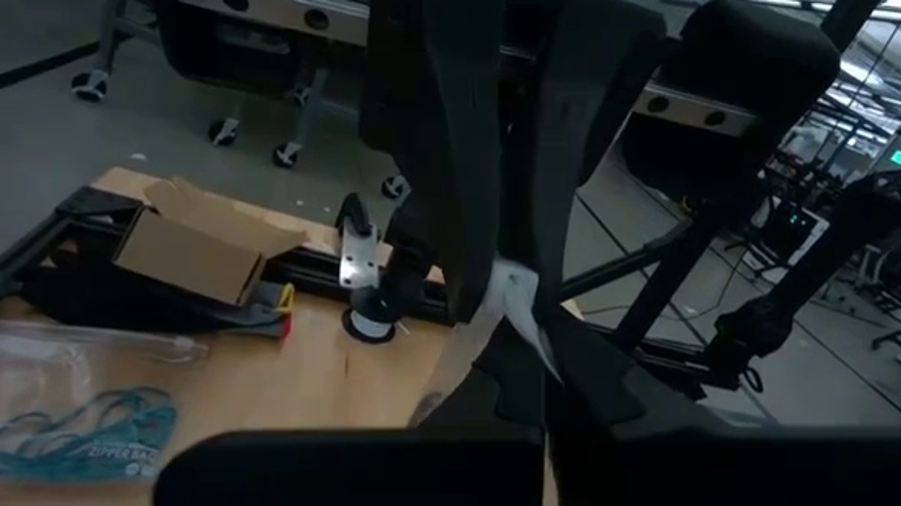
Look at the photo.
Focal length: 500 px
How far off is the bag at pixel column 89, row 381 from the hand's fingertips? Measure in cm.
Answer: Distance is 44.8 cm.
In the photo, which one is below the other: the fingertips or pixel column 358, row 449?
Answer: In the photo, pixel column 358, row 449 is below the fingertips.
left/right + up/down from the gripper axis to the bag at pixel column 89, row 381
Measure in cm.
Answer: To center the bag at pixel column 89, row 381 on the tool axis, the gripper moves 33.4 cm left and 18.9 cm down.
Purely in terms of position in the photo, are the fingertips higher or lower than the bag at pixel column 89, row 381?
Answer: In the photo, the fingertips appear higher than the bag at pixel column 89, row 381.
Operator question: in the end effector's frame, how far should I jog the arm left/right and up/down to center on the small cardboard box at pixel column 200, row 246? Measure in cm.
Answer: Move the gripper 26.7 cm left and 10.0 cm down.
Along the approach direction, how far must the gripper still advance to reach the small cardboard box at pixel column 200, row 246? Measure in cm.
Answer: It's 30.2 cm.
